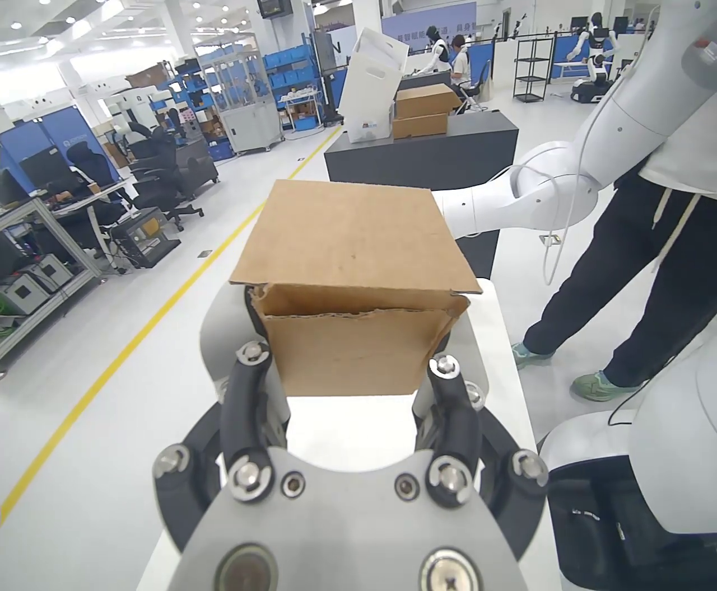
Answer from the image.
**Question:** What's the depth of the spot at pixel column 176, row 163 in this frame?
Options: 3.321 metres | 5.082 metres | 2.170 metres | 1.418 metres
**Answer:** 3.321 metres

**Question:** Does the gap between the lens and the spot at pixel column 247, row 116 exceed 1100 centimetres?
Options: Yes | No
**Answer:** No

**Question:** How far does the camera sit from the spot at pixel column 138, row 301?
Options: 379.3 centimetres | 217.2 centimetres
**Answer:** 217.2 centimetres

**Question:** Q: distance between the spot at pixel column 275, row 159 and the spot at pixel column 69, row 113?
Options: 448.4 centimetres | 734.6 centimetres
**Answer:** 448.4 centimetres

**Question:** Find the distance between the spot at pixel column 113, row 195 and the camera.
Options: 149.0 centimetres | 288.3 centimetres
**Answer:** 288.3 centimetres

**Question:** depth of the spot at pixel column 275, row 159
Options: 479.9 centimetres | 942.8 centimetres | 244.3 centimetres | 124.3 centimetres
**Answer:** 479.9 centimetres

